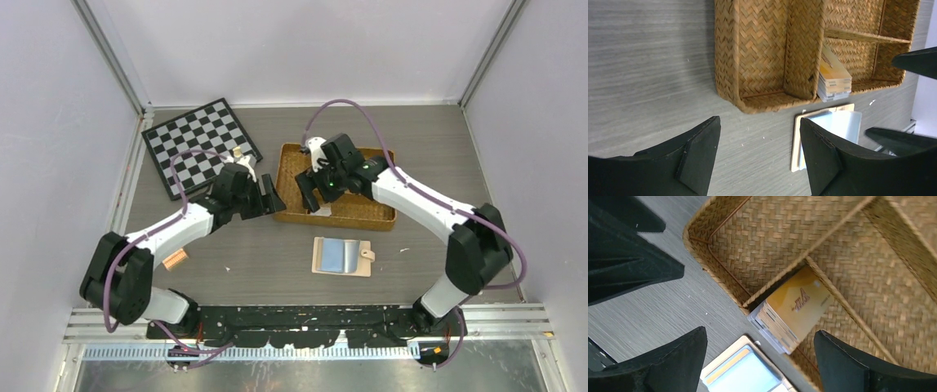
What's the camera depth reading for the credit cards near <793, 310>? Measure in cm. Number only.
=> 21.7
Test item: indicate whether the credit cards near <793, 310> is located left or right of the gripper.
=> right
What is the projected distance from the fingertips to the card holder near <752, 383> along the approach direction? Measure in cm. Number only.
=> 1.9
